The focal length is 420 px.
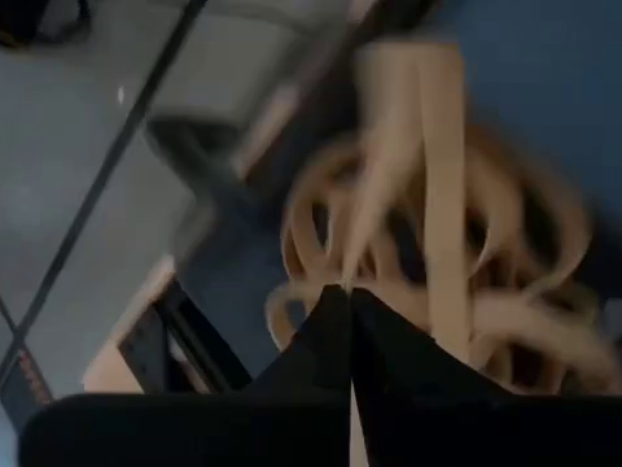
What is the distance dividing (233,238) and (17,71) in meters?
2.32

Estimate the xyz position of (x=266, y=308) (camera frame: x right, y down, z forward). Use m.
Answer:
(-0.029, 0.048, 0.270)

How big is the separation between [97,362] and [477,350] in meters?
0.35

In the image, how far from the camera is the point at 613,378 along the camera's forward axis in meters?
0.17

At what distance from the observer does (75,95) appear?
1778 mm

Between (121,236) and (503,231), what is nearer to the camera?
(503,231)

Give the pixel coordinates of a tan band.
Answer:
(442, 169)

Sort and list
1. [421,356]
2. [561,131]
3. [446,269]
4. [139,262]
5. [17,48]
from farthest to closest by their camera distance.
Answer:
[17,48] → [139,262] → [561,131] → [446,269] → [421,356]

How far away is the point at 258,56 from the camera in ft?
4.23

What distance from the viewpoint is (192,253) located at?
0.28 metres

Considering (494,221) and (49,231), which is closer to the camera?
(494,221)

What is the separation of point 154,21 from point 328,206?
5.183 feet

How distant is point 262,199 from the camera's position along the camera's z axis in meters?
0.24

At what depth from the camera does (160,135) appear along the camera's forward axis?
25.4 centimetres

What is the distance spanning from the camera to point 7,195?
2167 millimetres

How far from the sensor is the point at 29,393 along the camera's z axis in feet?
7.46

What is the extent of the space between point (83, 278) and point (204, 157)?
6.303ft

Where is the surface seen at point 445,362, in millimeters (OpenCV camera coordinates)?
(22, 21, 67)
